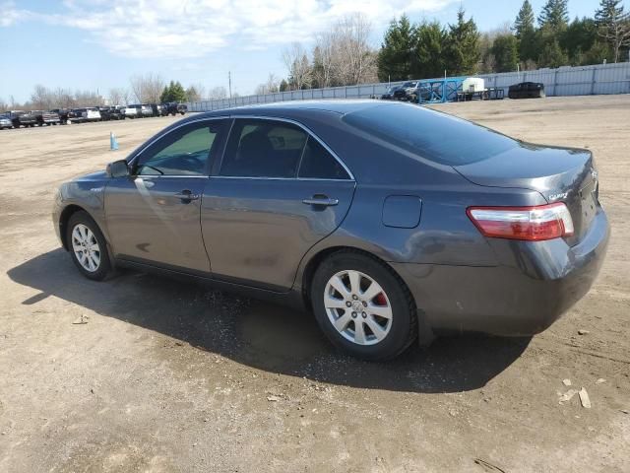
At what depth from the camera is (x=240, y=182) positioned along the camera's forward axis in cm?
396

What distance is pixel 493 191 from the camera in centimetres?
292

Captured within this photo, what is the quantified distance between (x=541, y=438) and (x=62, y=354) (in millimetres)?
3350

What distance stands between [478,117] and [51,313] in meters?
25.0

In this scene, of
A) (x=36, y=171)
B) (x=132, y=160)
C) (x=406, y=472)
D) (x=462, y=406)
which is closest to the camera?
(x=406, y=472)

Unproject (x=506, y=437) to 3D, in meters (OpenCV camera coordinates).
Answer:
(0.99, 1.04, 2.77)

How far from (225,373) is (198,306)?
1.21 metres

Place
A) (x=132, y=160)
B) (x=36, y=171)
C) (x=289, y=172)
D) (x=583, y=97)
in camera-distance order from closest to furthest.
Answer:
(x=289, y=172)
(x=132, y=160)
(x=36, y=171)
(x=583, y=97)

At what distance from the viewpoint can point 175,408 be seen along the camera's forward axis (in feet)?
10.7

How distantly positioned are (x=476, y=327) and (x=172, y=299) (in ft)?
9.54

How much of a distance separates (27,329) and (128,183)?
149 centimetres

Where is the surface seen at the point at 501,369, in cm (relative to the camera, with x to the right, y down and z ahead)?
(119, 84, 340)

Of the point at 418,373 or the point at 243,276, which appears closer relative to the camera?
the point at 418,373

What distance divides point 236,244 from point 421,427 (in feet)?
6.08

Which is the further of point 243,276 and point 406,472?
point 243,276

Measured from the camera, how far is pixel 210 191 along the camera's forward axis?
161 inches

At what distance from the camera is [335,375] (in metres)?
3.46

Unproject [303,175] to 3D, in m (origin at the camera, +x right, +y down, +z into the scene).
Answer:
(-0.08, -0.41, 3.64)

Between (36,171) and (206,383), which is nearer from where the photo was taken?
(206,383)

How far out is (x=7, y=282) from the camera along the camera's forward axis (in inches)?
225

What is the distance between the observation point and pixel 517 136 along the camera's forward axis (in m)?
15.8

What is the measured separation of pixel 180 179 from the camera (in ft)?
14.3

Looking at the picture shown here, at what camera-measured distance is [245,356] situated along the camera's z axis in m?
3.82
